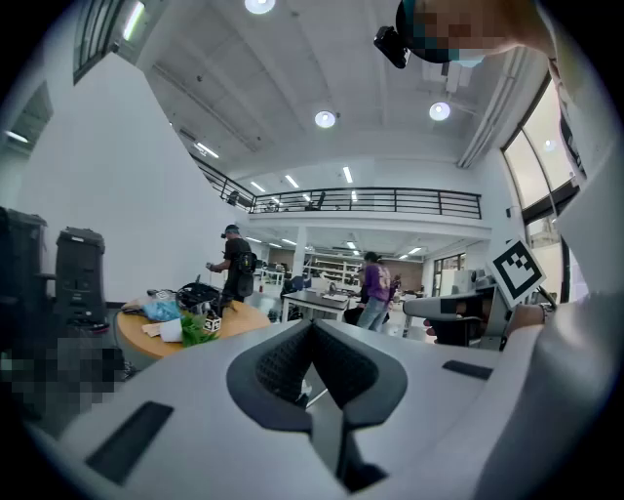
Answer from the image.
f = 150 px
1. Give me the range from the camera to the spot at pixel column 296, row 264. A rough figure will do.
4.4 meters
